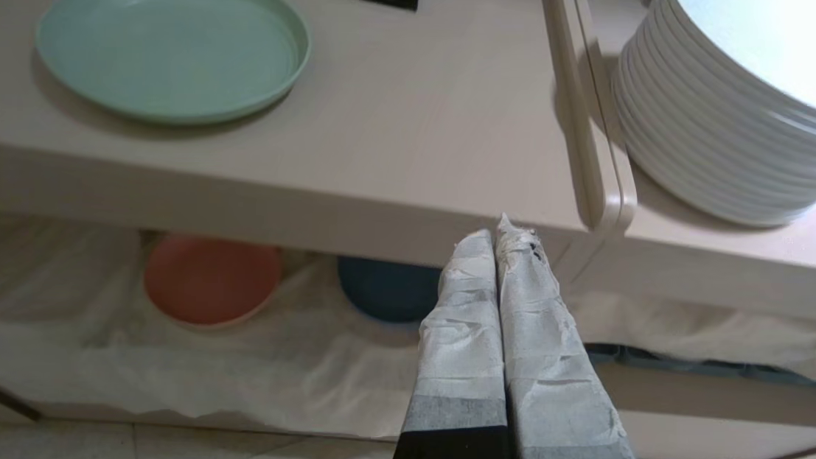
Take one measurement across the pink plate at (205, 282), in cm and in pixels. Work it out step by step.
Physical size ≈ 18.9 cm
Endpoints: (144, 275), (273, 291)
Size in the image = √((273 − 144)² + (291 − 275)²) = 130 px
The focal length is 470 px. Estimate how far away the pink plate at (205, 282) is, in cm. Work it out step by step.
Depth = focal length × physical size / size in the image = 470 × 18.9 / 130 = 68.3 cm
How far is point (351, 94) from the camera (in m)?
0.408
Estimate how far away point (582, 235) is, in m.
0.387
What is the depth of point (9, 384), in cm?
77.1
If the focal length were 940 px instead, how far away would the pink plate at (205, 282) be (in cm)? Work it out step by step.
Depth = focal length × physical size / size in the image = 940 × 18.9 / 130 = 136.7 cm
